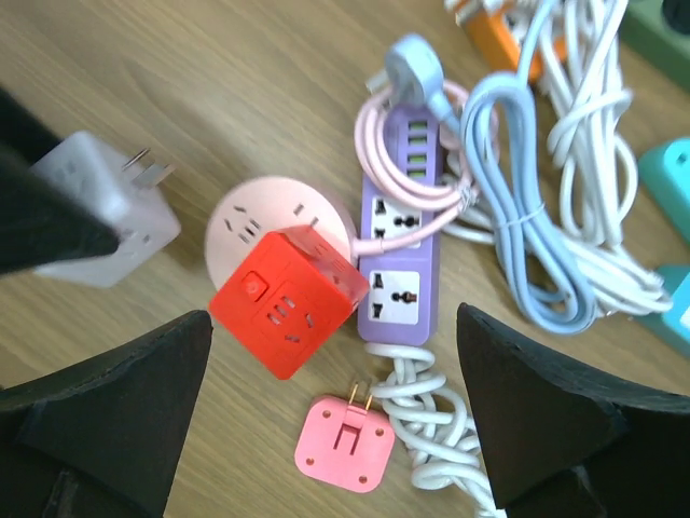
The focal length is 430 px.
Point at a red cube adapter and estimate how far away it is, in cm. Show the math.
Location: (293, 291)
Opposite edges: (247, 257), (329, 335)
Size in the image = √((329 - 247)² + (335 - 257)²) = 113 px
Actual size ≈ 5.8 cm
Depth = focal length · actual size / size in the image = 430 · 5.8 / 113 = 22.1 cm
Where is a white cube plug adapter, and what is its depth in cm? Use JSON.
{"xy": [109, 182], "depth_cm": 20.0}
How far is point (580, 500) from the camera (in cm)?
7.0
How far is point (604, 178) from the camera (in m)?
0.264
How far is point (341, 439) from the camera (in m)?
0.302
